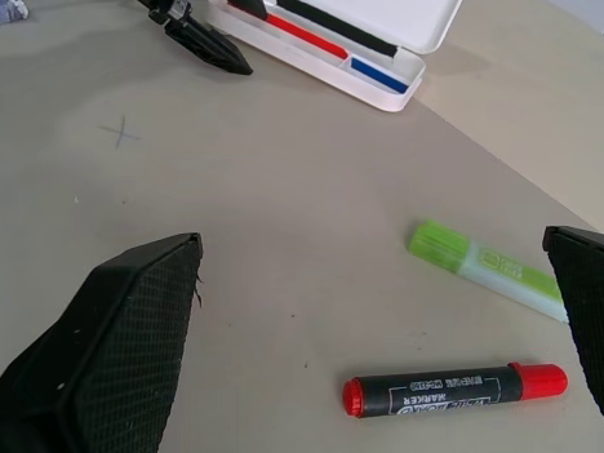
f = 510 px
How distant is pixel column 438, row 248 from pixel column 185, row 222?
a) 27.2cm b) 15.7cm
b
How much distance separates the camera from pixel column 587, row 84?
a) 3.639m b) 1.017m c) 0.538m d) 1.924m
c
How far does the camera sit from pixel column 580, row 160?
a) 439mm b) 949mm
a
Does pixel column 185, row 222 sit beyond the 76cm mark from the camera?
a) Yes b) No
b
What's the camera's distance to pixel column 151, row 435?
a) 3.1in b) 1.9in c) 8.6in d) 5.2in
a
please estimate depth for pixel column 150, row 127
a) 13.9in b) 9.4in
a
